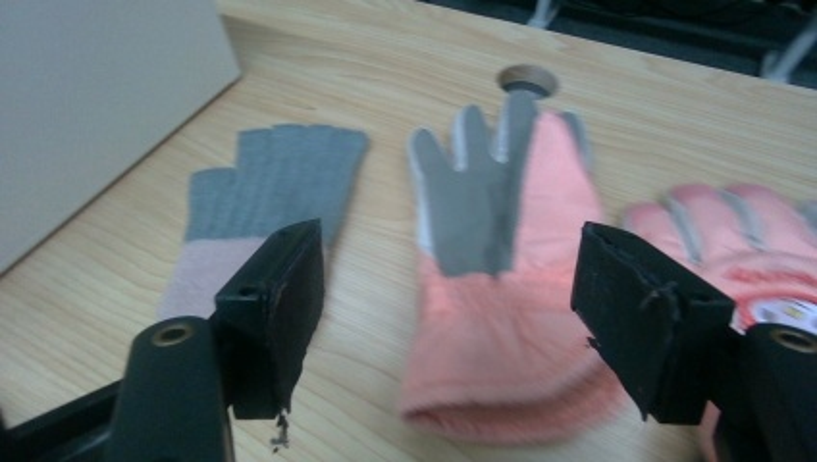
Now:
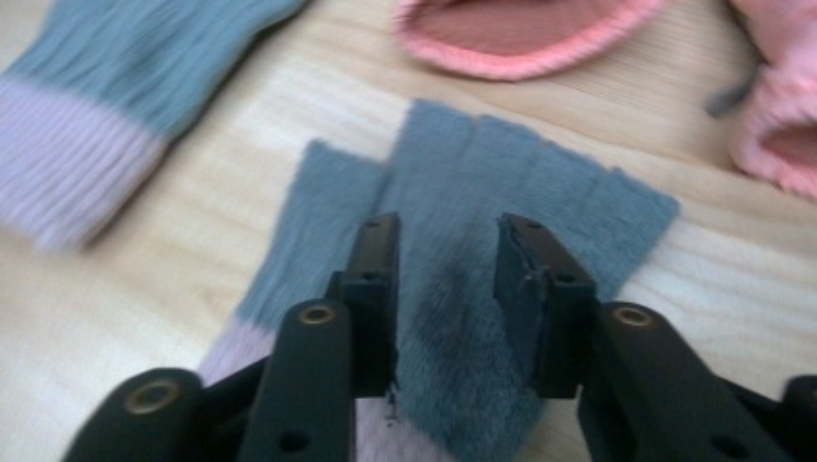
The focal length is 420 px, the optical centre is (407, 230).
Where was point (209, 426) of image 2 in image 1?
on the gripper
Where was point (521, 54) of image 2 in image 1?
[505, 426]
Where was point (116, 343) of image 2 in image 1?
out of view
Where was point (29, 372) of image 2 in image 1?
out of view
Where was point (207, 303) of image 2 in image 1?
out of view
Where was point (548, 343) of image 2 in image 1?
on the gripper
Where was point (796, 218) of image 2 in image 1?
out of view
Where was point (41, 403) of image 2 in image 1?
out of view
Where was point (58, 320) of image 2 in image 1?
out of view
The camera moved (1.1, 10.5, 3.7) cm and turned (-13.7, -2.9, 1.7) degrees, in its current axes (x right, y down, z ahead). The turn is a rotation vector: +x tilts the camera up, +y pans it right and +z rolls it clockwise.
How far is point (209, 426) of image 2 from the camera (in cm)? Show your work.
In image 1: it moves with the camera, so can't triangulate
Estimated depth ~ 5.8 cm
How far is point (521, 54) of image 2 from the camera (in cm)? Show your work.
In image 1: (505, 426)
Lens distortion: small
With the camera's turn undone = (505, 426) rotated by (13.7, 2.9, -1.7) degrees = (523, 313)
Disparity in y = 313 - 54 = 259 px
Pixels from centre = 313 - 230 = 83 px
Depth = (focal length * move down - pixels from centre * move ahead) / disparity = (420 * 10.5 - 83 * 3.7) / 259 = (4410 - 307.1) / 259 = 4102.9 / 259 = 15.8 cm
